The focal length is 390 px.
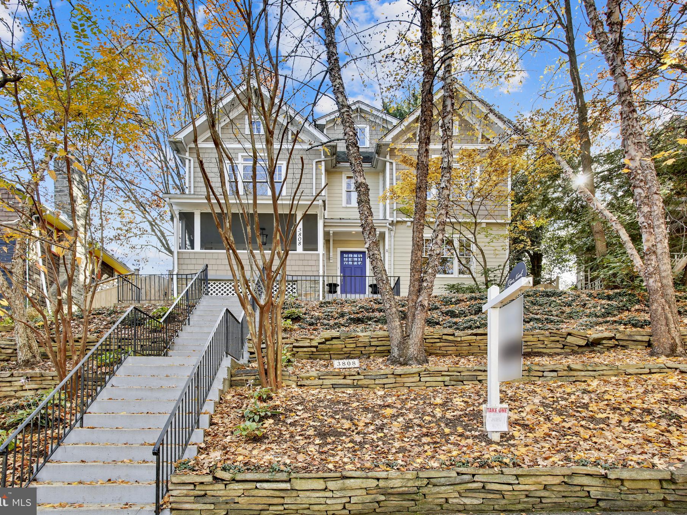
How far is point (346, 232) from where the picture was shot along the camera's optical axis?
16064mm

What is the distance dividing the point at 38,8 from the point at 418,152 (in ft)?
20.4

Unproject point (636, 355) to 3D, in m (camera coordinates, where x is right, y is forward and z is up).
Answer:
(5.26, 7.10, -1.75)

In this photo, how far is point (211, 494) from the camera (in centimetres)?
392

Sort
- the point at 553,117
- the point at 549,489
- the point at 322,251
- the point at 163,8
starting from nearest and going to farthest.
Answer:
1. the point at 549,489
2. the point at 163,8
3. the point at 553,117
4. the point at 322,251

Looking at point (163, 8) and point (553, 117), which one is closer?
point (163, 8)

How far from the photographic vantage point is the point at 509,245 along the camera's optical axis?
1505 centimetres

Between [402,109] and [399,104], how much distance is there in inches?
385

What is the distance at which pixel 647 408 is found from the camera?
4960 millimetres

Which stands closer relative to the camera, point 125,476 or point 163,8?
point 125,476

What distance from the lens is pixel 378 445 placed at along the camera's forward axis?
14.5 feet

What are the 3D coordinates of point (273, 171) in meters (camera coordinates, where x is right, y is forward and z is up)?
(-0.89, 5.01, 1.10)

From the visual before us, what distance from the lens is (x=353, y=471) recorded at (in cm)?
397

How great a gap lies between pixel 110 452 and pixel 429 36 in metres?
7.71

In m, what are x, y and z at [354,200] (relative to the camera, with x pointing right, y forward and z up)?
(0.47, 16.60, 2.41)

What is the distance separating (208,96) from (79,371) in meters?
4.22

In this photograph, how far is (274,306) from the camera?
229 inches

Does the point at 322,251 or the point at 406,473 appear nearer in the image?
the point at 406,473

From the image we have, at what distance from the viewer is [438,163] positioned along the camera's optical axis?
12.9 meters

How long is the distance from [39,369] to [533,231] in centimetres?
1827

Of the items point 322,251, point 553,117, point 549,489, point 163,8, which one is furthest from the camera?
point 322,251

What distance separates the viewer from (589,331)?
26.1ft

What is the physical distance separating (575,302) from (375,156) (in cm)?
888
